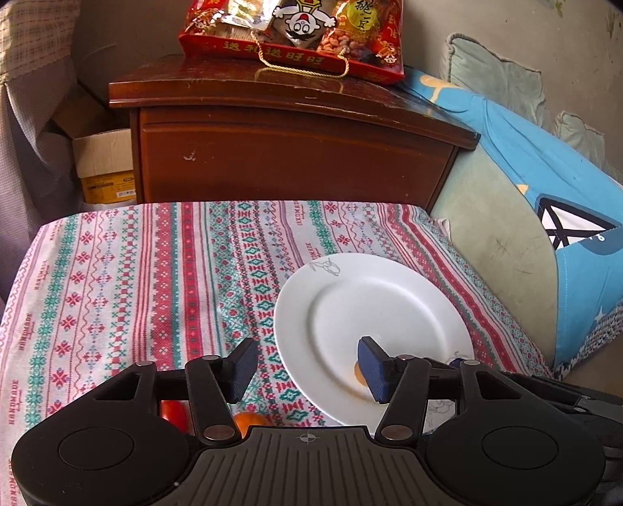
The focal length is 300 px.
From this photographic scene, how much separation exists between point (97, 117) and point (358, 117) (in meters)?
0.546

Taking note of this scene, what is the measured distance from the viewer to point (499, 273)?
1.195 feet

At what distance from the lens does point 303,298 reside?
281mm

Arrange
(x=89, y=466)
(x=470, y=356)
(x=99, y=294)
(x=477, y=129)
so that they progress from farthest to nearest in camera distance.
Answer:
(x=477, y=129) > (x=470, y=356) > (x=99, y=294) > (x=89, y=466)

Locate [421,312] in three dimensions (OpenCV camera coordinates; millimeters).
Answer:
(120, 64, 310)

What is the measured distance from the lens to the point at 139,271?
271mm

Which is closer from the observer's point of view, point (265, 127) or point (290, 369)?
point (290, 369)

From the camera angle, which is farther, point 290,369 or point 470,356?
point 470,356

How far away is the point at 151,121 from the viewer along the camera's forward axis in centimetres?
28.2

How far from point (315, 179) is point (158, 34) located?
1.785 ft

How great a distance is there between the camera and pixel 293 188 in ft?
1.294

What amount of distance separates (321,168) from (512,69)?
75.4 centimetres

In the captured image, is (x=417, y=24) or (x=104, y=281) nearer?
(x=104, y=281)

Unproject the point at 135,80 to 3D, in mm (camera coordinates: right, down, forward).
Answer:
(-179, -181, 237)

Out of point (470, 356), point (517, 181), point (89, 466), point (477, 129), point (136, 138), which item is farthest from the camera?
point (477, 129)

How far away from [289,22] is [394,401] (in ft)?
1.725

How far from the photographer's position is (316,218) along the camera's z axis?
0.395m

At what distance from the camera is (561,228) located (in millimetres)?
267

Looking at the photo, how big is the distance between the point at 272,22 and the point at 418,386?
52.0 cm

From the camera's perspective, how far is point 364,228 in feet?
1.314

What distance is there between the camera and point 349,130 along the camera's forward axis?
35.3 cm

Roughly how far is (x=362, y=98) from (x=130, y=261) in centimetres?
31.2

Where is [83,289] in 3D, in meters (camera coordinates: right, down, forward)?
(-0.225, 0.033, 0.236)
